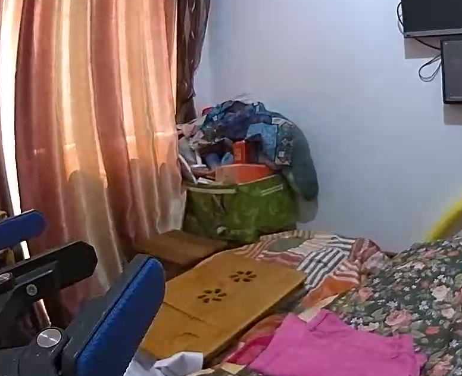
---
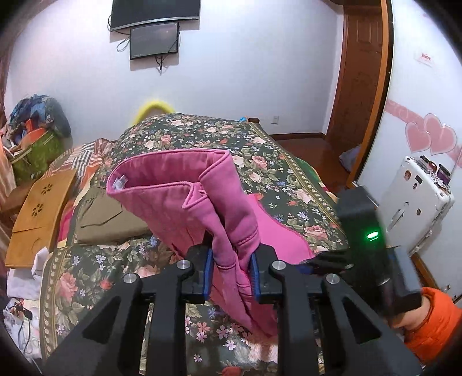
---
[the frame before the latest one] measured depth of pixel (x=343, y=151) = 6.0 feet
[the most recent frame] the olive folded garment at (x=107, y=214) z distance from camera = 1.1 feet
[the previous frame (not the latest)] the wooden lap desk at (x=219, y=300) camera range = 3.2 feet
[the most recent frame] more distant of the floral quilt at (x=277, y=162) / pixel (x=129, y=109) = Pixel (x=129, y=109)
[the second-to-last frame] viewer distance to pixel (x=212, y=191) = 6.3 feet
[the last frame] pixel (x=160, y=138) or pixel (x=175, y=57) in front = Pixel (x=160, y=138)
